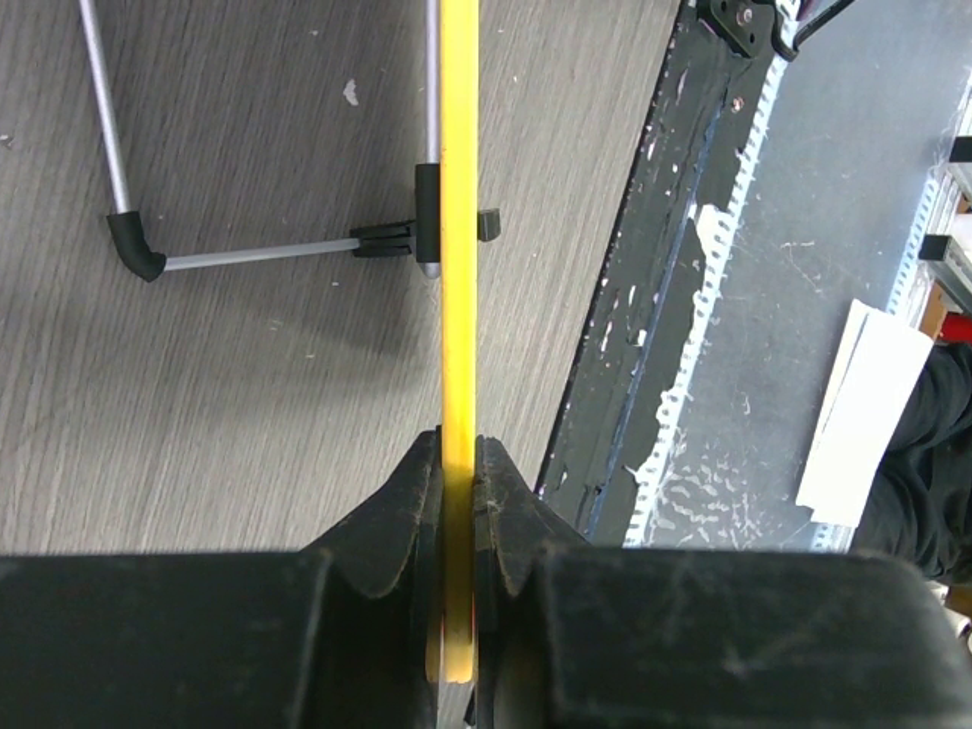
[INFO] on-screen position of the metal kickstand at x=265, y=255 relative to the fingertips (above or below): above
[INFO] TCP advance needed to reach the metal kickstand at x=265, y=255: 13.1 cm
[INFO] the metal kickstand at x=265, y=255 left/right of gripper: left
